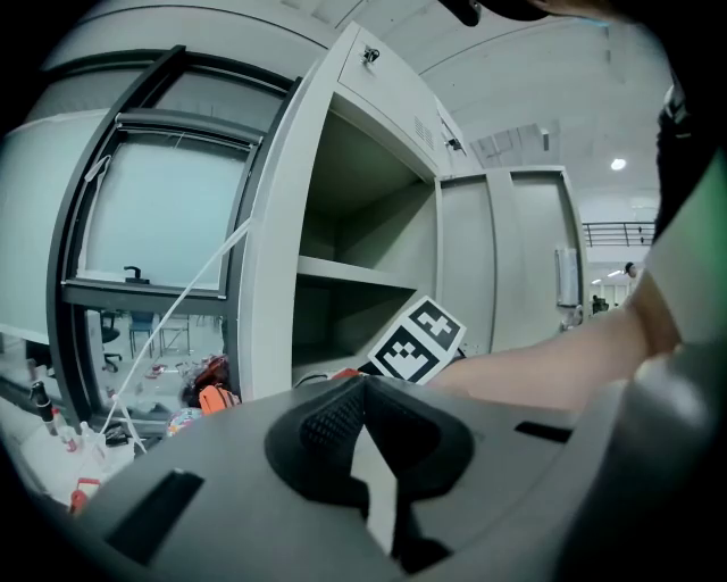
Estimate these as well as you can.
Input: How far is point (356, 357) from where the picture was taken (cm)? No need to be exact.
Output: around 47 centimetres
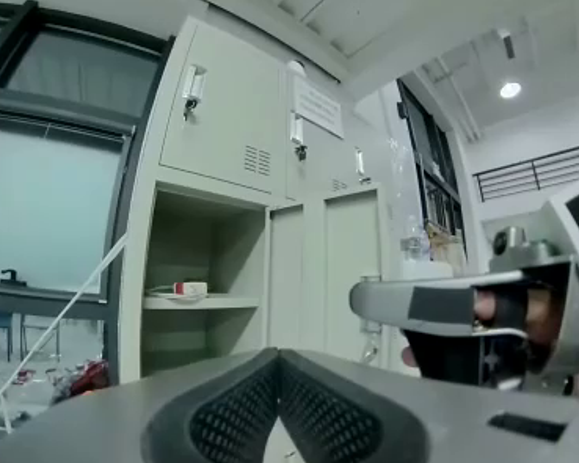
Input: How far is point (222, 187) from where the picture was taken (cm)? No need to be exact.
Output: around 46 centimetres
